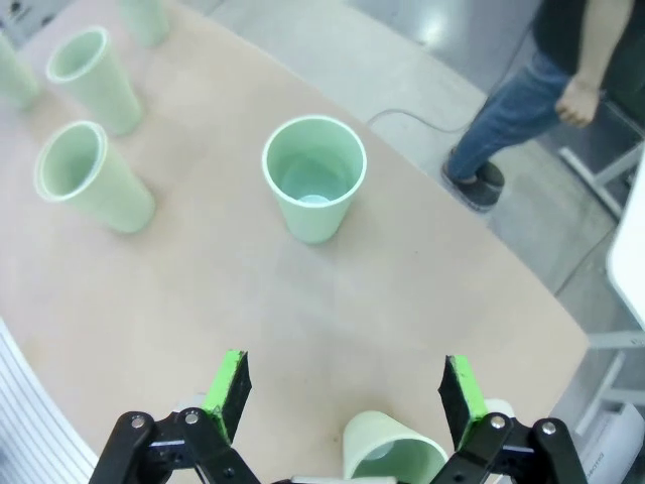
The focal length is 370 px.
Find which of pixel (571, 212) and pixel (435, 374) lies farther from the camera.

Pixel (571, 212).

Along the viewing direction, how far away is pixel (304, 212)?

30.8 cm.

Is pixel (573, 232) located more distant from the camera compared to pixel (19, 211)?

Yes.

Pixel (380, 270): more than 29 cm from the lens or not?

Yes.

Guess how far pixel (52, 212) is from the lens.

45.0 cm.

